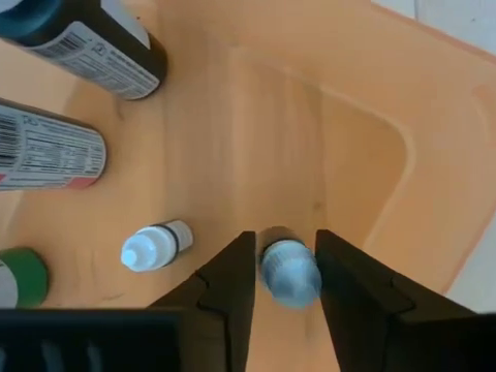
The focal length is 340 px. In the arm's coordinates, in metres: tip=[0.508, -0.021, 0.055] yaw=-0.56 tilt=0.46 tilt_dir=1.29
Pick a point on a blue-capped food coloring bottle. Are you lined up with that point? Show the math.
Blue-capped food coloring bottle: at (288, 273)
Spot straight below the gripper: (288, 247)
Offset right in the image ≈ 0.000 m
Offset up in the image ≈ -0.006 m
Image right, in the arm's axes = (cos(yaw), sin(yaw)) = (cos(-0.56), sin(-0.56)) = (0.847, -0.531)
Image up, in the arm's axes = (-sin(yaw), cos(yaw)) = (0.531, 0.847)
Move = offset right · image right + offset up · image up = 0.000 · (0.847, -0.531) + (-0.006) · (0.531, 0.847) = (-0.003, -0.005) m
New position = tip + move = (0.508, -0.021) + (-0.003, -0.005) = (0.505, -0.026) m
Length of the move = √((-0.003)² + (-0.005)²) = 0.006 m
Lined up (within 0.02 m)? 0.006 < 0.02, so yes
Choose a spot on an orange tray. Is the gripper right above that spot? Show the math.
Orange tray: at (441, 155)
Spot straight below the gripper: (288, 247)
Offset right in the image ≈ 0.068 m
Offset up in the image ≈ 0.038 m
Image right, in the arm's axes = (cos(yaw), sin(yaw)) = (cos(-0.56), sin(-0.56)) = (0.847, -0.531)
Image up, in the arm's axes = (-sin(yaw), cos(yaw)) = (0.531, 0.847)
Move = offset right · image right + offset up · image up = 0.068 · (0.847, -0.531) + 0.038 · (0.531, 0.847) = (0.078, -0.004) m
New position = tip + move = (0.508, -0.021) + (0.078, -0.004) = (0.586, -0.025) m
Length of the move = √(0.078² + (-0.004)²) = 0.078 m
Lined up (within 0.02 m)? 0.078 ≥ 0.02, so no
